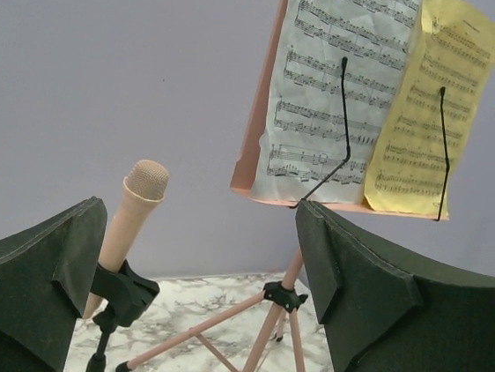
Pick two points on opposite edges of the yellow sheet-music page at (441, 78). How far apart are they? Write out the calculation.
Real size ≈ 29.0 cm
Edges: (398, 211), (467, 3)
Size in pixels = √((467 − 398)² + (211 − 3)²) = 219 px
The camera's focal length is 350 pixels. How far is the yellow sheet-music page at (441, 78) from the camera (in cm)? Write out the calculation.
Depth = focal length × real size / size in pixels = 350 × 29.0 / 219 = 46.3 cm
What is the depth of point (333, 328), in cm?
11.0
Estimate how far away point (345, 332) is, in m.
0.10
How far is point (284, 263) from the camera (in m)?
1.14
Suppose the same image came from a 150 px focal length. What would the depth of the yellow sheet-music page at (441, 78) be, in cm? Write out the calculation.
Depth = focal length × real size / size in pixels = 150 × 29.0 / 219 = 19.9 cm
